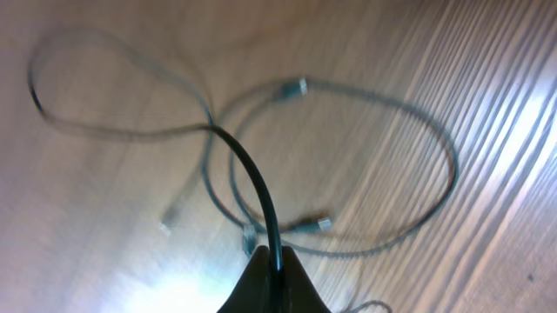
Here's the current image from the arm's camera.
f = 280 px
**Question:** What's the z-distance of the point at (342,150) from the camera, in centimeters? Use a full sentence.
**Answer:** The scene depth at the point at (342,150) is 29.9 cm.

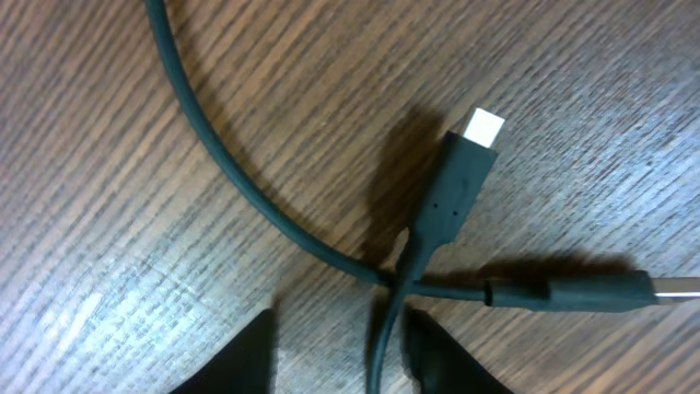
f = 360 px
**Question:** What's the z-distance of the point at (251,355) from the camera, in centimeters? Use a full sentence.
**Answer:** The scene depth at the point at (251,355) is 7.0 cm.

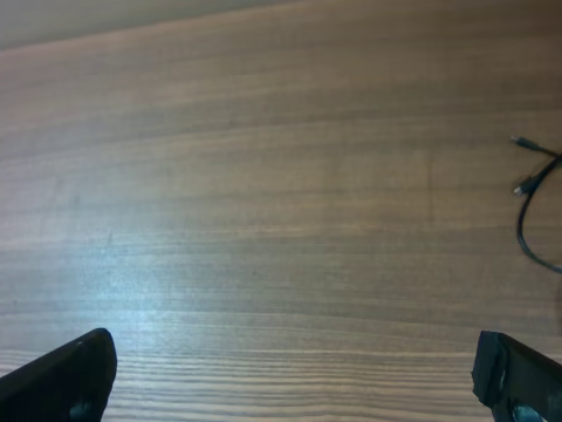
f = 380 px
**Question:** What's the z-distance of the point at (212,242) from the camera, in centimeters? Use a full sentence.
**Answer:** The scene depth at the point at (212,242) is 43.5 cm.

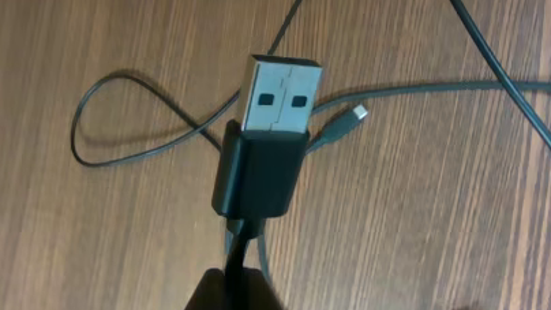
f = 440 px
**Question:** What's the z-distance of the point at (415,265) from the camera, in centimeters? Use a full sentence.
**Answer:** The scene depth at the point at (415,265) is 27.5 cm.

